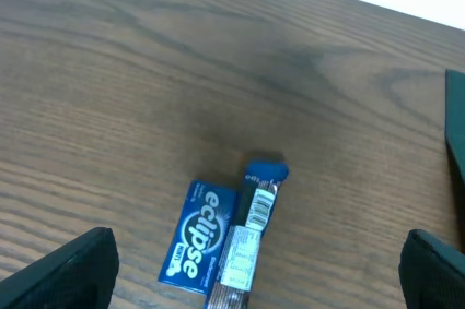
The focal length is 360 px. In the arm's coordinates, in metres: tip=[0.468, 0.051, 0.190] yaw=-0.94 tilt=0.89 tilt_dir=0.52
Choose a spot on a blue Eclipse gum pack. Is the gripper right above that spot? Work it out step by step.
Blue Eclipse gum pack: at (189, 269)
Where the gripper would land: (221, 271)
Error right in the picture ≈ -0.022 m
Error up in the picture ≈ 0.002 m
Picture right, in the arm's axes = (cos(yaw), sin(yaw)) = (cos(-0.94), sin(-0.94)) = (0.590, -0.808)
Picture up, in the arm's axes = (-sin(yaw), cos(yaw)) = (0.808, 0.590)
Move = error right * picture right + error up * picture up = -0.022 * (0.590, -0.808) + 0.002 * (0.808, 0.590) = (-0.011, 0.019) m
Target = tip + move = (0.468, 0.051) + (-0.011, 0.019) = (0.457, 0.070) m
Length of the move = sqrt((-0.011)^2 + 0.019^2) = 0.022 m
Lined up (within 0.02 m)? 0.022 >= 0.02, so no
